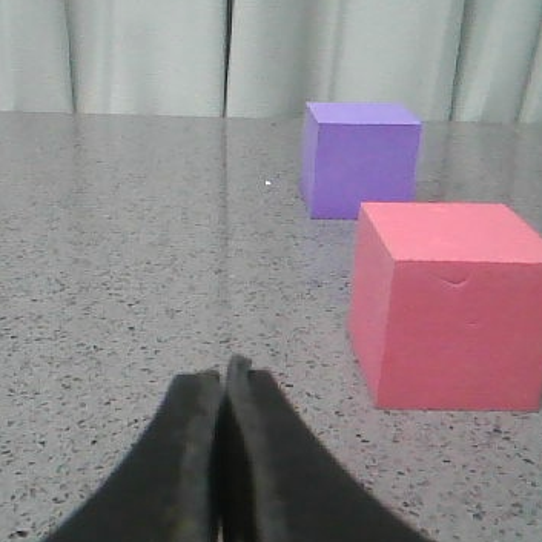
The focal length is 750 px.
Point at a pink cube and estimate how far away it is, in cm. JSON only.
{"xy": [456, 281], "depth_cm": 25.8}
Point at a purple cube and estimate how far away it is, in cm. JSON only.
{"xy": [358, 143], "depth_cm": 44.5}
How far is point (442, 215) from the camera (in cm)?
29.6
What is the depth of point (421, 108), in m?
0.70
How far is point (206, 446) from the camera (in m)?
0.10
